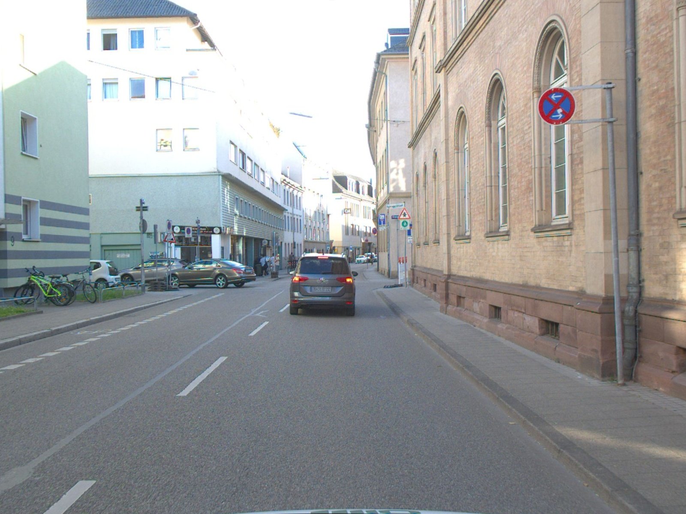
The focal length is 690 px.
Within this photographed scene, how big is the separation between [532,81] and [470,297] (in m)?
5.38

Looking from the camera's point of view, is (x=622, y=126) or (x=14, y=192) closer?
(x=622, y=126)

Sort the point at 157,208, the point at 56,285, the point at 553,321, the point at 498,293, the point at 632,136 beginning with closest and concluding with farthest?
1. the point at 632,136
2. the point at 553,321
3. the point at 498,293
4. the point at 56,285
5. the point at 157,208

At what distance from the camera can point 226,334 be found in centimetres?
1345

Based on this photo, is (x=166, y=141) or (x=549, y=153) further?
(x=166, y=141)

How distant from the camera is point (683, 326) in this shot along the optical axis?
712cm

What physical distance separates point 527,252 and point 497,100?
3.47 metres

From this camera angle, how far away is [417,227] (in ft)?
95.1

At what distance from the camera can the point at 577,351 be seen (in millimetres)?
9057

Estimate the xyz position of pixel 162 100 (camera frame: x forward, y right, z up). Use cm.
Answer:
(4219, -1105, 913)

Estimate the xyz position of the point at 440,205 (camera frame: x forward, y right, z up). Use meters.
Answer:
(21.46, 3.01, 1.51)

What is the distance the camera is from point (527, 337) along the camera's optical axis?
10979mm

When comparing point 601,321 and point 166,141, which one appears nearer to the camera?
point 601,321

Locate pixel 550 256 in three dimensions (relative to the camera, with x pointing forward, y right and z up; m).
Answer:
(10.30, 3.07, 0.01)

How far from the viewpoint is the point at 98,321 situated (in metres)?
18.1

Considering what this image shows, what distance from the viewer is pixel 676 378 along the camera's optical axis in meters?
7.18

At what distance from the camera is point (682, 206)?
7191 mm

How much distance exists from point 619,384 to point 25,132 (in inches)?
864

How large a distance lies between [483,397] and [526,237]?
4.28 meters

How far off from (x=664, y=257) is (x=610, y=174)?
3.62 feet

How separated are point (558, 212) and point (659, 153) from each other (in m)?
2.98

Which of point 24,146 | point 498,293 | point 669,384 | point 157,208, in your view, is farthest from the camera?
point 157,208

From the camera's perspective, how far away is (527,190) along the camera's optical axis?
1127 centimetres
